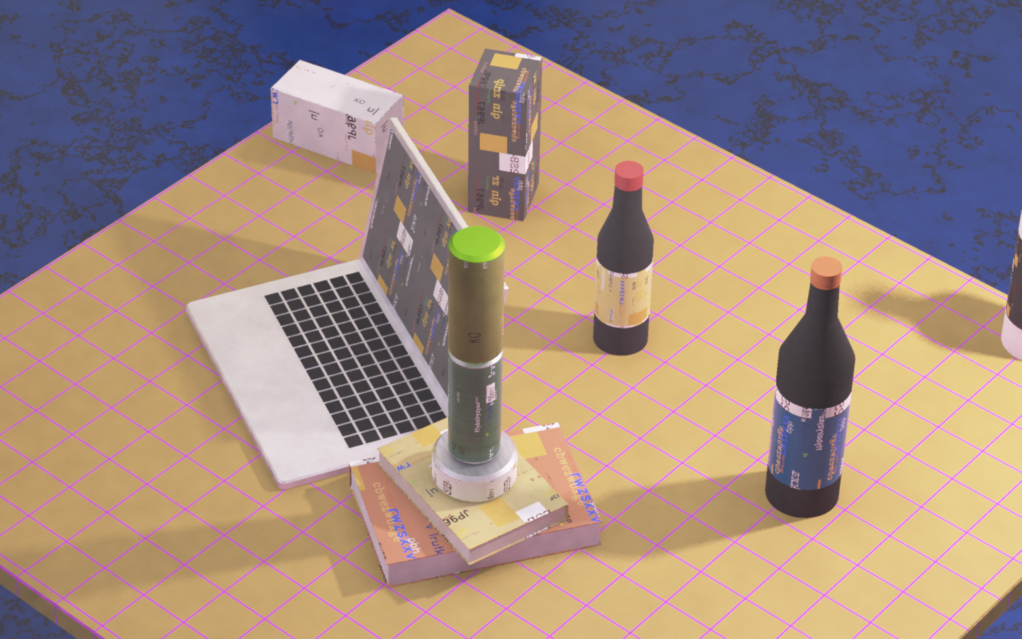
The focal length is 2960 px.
The depth of the box at [334, 114] is 341 centimeters.
The estimated depth of the bottle at [623, 268] from the camera is 312 centimeters.
Between the can at [476, 294] and the bottle at [623, 268], the distance is 37 centimeters.
The point at [273, 351] lies at roughly 318 centimeters from the camera.
Looking at the can at [476, 294] and the point at [928, 267], the one further back is the point at [928, 267].
Going straight from the box at [334, 114] to the point at [273, 351] covers 36 centimeters.
The point at [239, 338] lies at a distance from the point at [579, 160] of about 50 centimeters.
